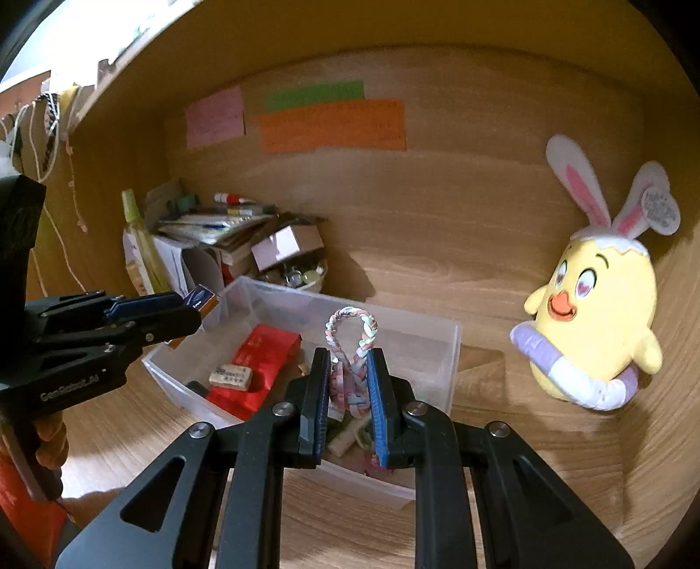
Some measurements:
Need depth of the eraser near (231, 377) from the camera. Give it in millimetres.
Around 232 millimetres.

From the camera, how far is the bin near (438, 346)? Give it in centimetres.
Maybe 24.9 centimetres.

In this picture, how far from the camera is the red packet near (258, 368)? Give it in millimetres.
That's 255 millimetres.

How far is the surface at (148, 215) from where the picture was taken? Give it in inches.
About 13.7 inches.

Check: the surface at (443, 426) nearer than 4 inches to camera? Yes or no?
Yes.

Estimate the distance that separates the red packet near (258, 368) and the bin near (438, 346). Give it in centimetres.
Somewhere around 17.9 centimetres.

